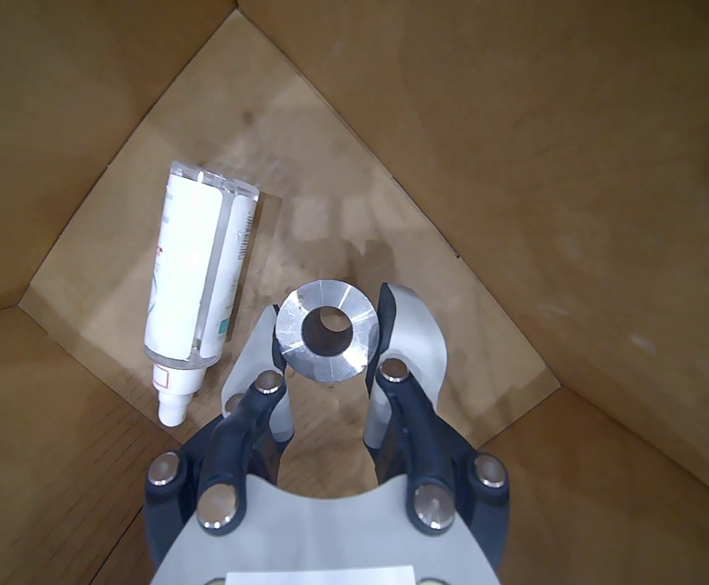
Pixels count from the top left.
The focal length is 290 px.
how about pixel (414,304), is it farther than 8 centimeters from the camera
A) Yes
B) No
Answer: A) Yes
Which is nearest the camera out of pixel (375,297) and pixel (376,136)?
A) pixel (376,136)
B) pixel (375,297)
Answer: A) pixel (376,136)
How much is the distance from pixel (414,304) to the box floor at (325,176)?
A) 5.1 centimeters
B) 9.5 centimeters
Answer: B) 9.5 centimeters
Find how much deeper pixel (263,32) is than pixel (421,493) in this image.
A) 15.0 centimeters
B) 7.9 centimeters
Answer: B) 7.9 centimeters
distance from camera to the box floor at (325,176)?
A) 15.9 centimeters
B) 23.0 centimeters
Answer: A) 15.9 centimeters
How far away does pixel (186,156) sit from the point where this was shot?
A) 15.2 centimeters
B) 10.5 centimeters
Answer: A) 15.2 centimeters
